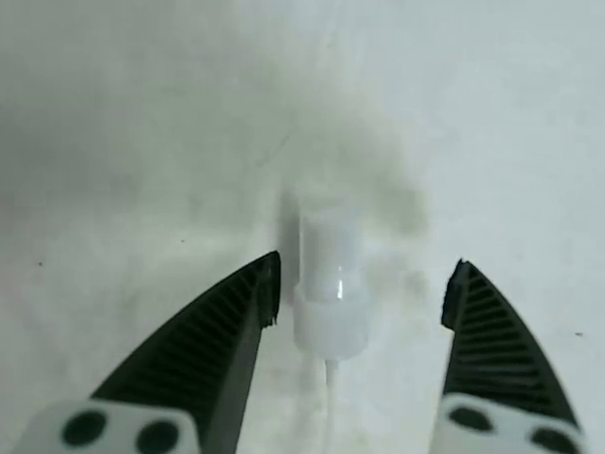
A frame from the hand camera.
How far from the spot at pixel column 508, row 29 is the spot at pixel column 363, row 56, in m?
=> 0.042
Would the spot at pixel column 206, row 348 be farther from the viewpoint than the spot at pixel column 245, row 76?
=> No
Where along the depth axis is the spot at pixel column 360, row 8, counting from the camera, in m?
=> 0.127
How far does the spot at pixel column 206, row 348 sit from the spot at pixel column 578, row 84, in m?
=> 0.127
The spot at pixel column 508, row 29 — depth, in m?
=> 0.127
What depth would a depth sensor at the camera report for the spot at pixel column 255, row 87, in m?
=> 0.135
